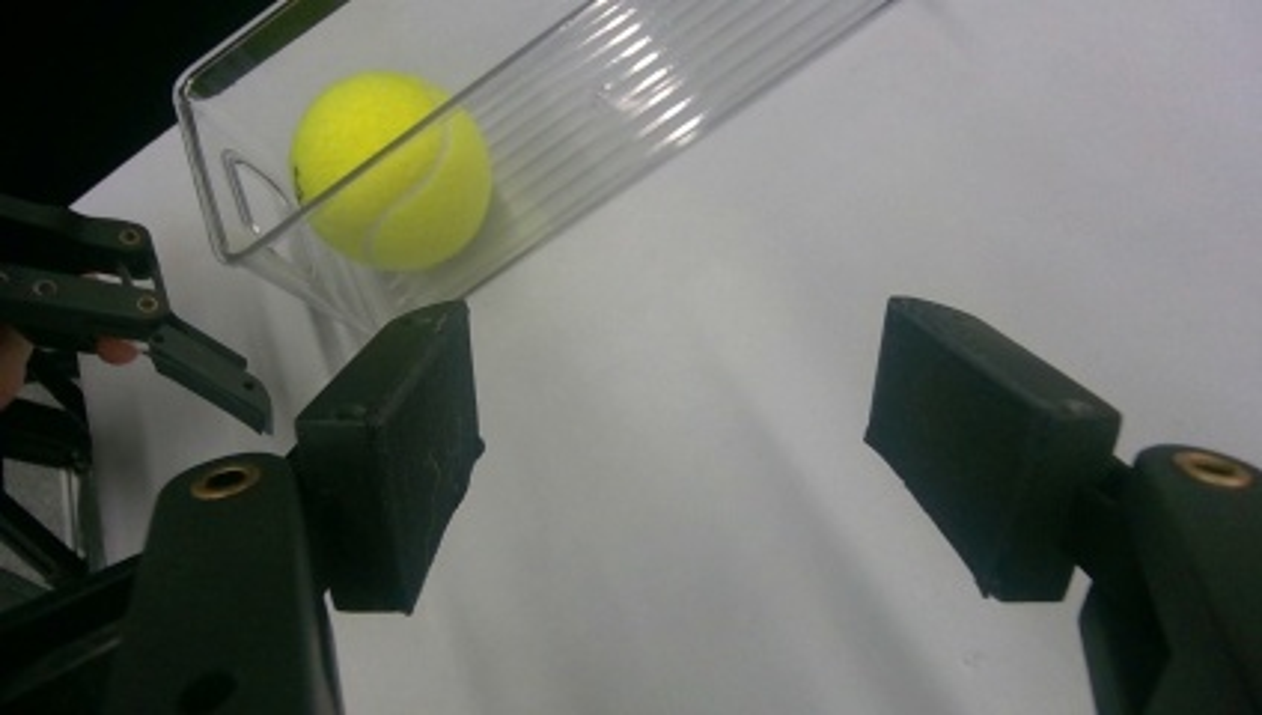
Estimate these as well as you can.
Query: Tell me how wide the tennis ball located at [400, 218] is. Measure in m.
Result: Roughly 0.06m.
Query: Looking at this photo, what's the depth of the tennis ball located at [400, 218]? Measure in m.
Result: Around 0.21m.
